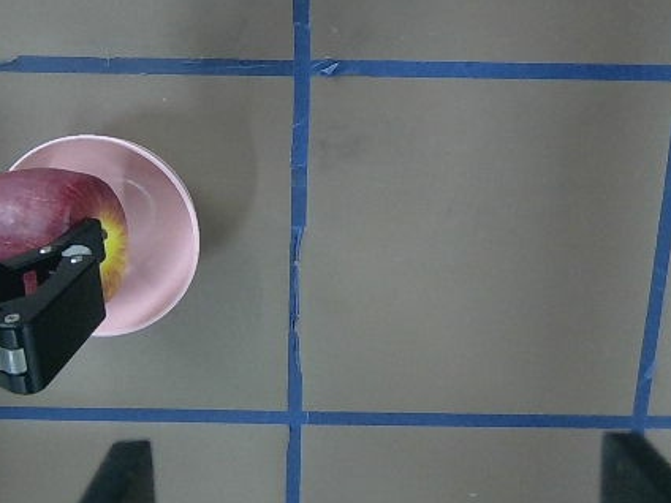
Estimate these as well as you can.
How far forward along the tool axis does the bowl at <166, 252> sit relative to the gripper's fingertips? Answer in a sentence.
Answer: To be level with the bowl at <166, 252>, the gripper must still advance 0.291 metres.
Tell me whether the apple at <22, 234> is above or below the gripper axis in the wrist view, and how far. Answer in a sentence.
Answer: The TCP, moving up or down in the tool frame to center on the apple at <22, 234>, needs to go 0.021 metres up.
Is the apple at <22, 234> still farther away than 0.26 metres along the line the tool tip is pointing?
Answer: no
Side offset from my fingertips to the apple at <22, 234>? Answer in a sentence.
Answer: Laterally, the apple at <22, 234> lies away from the gripper tips by 0.142 metres to the left.
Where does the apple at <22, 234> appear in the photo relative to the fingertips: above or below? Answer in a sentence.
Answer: The apple at <22, 234> appears above the fingertips in the photo.
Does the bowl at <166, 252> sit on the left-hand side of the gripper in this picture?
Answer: yes
